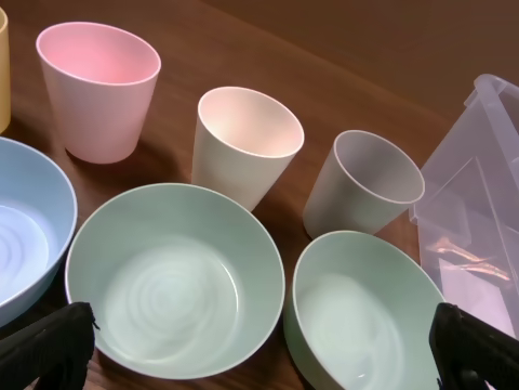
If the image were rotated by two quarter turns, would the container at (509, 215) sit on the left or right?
Left.
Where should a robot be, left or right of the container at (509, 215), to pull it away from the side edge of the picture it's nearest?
Left.
